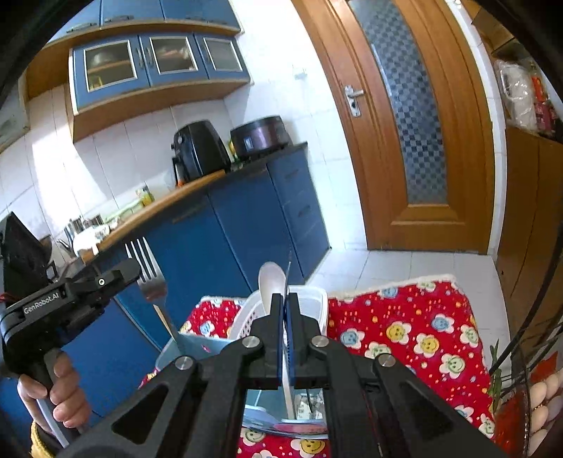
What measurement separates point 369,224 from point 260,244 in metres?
0.740

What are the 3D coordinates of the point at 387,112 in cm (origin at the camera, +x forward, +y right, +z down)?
(86.9, 54.4, -68.4)

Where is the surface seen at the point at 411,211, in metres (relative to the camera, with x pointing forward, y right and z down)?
(1.096, 0.759, -0.196)

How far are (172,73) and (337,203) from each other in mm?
1254

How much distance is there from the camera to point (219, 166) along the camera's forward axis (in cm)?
95.8

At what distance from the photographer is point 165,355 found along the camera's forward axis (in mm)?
203

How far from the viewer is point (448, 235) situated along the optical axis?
102.0 cm

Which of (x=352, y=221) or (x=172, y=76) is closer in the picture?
(x=172, y=76)

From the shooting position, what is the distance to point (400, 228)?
1186mm

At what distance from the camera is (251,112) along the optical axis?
1286 millimetres

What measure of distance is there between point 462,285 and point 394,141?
858 mm

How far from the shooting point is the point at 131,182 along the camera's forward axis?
89.1cm

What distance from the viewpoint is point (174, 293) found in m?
0.645

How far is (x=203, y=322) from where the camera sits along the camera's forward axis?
433 millimetres

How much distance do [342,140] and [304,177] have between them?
1.086ft

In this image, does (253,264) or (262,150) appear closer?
(253,264)

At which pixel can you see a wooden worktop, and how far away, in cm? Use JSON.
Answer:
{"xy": [165, 204], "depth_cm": 59.4}
